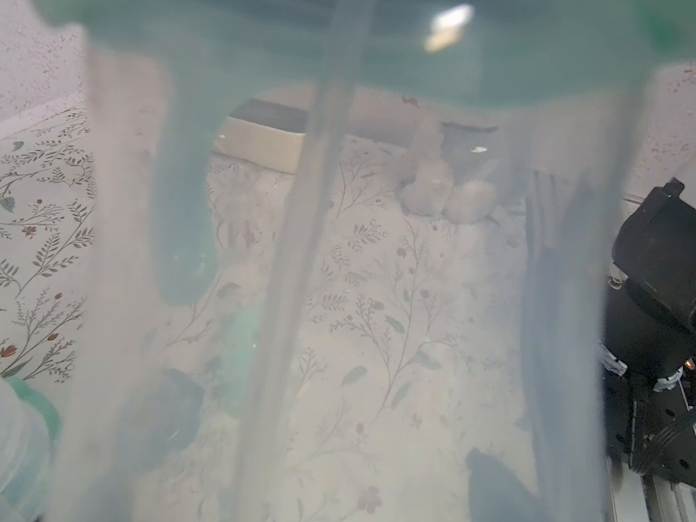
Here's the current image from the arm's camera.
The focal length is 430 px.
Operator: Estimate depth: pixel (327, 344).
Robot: I'd estimate 36.4 centimeters.
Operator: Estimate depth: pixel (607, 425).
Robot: I'd estimate 34.8 centimeters.
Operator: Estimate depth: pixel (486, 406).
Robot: I'd estimate 35.5 centimeters.
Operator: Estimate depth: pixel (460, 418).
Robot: I'd estimate 34.4 centimeters.
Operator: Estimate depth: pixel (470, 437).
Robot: I'd estimate 33.6 centimeters.
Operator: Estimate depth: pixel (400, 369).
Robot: I'd estimate 35.7 centimeters.
